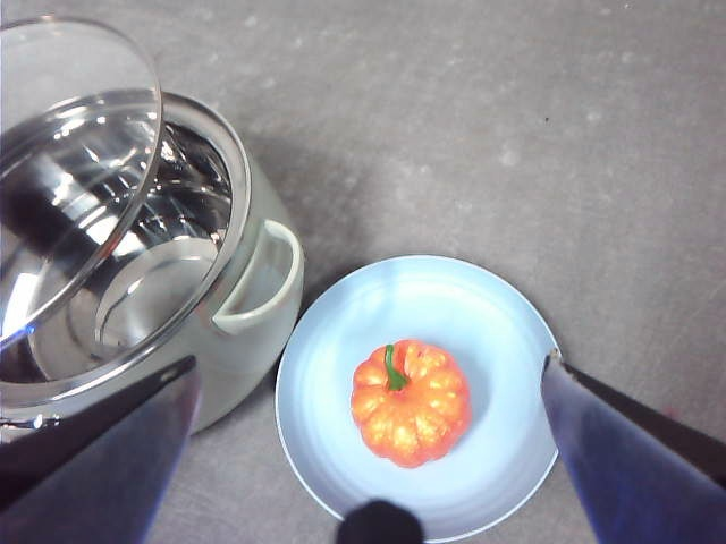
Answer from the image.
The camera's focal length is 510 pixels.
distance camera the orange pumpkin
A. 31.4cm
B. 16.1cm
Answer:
A
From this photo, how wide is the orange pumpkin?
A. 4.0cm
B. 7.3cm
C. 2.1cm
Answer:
B
